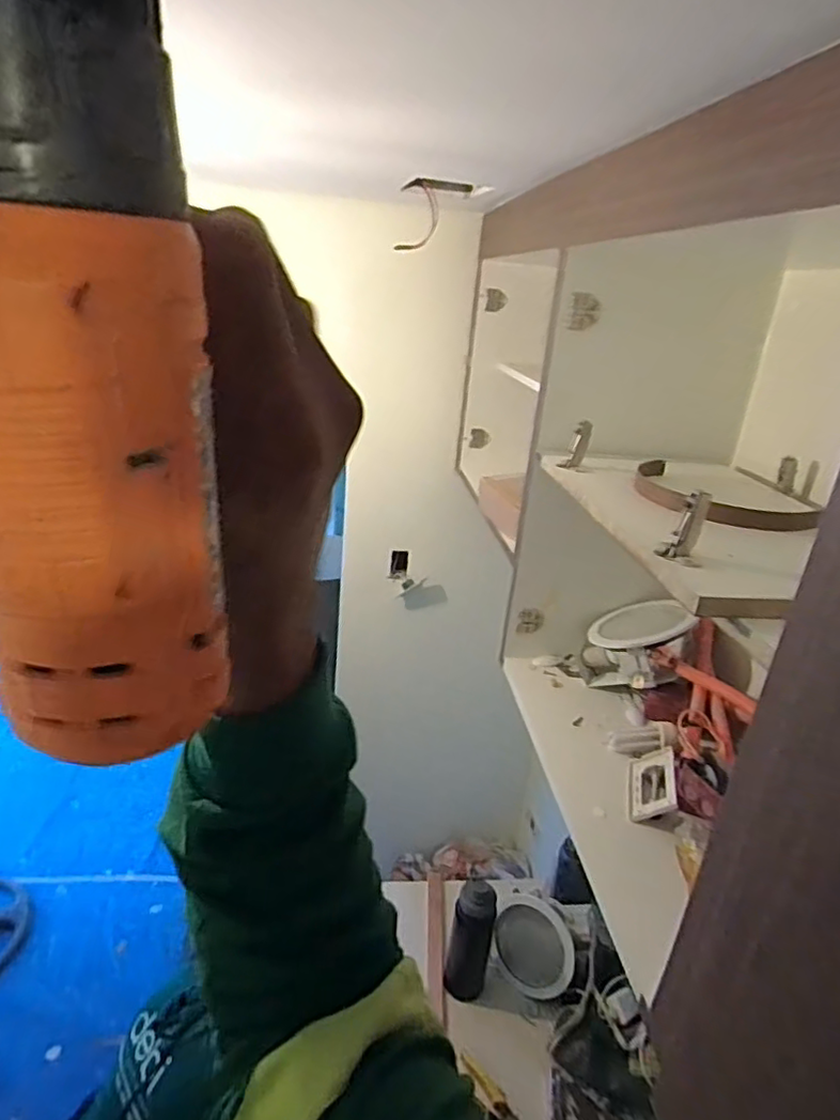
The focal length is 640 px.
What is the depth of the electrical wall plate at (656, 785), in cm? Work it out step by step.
Edges: (650, 752), (654, 819)
True size ≈ 9.7 cm
Apparent size = √((654 − 650)² + (819 − 752)²) = 67 px
Depth = focal length × true size / apparent size = 640 × 9.7 / 67 = 92.7 cm
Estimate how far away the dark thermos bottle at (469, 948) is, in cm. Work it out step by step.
Edges: (480, 879), (459, 1002)
True size ≈ 24.1 cm
Apparent size = √((480 − 459)² + (1002 − 879)²) = 125 px
Depth = focal length × true size / apparent size = 640 × 24.1 / 125 = 123.4 cm
